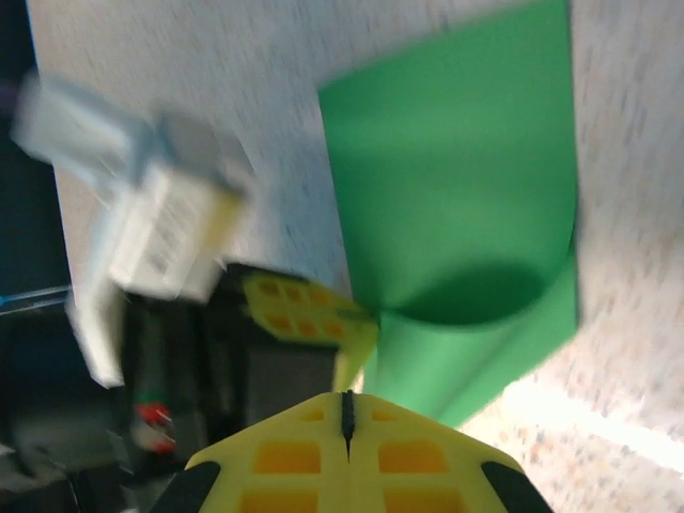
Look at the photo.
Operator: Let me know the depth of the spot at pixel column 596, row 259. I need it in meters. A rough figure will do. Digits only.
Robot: 0.12
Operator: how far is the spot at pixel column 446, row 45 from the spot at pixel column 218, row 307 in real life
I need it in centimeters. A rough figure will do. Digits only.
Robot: 12
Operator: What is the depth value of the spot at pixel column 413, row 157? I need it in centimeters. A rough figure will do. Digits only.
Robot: 16
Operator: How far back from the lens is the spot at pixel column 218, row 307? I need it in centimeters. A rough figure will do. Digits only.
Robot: 15
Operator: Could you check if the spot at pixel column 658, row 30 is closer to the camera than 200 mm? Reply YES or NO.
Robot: YES
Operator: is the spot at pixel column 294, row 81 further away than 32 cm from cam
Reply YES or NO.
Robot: NO
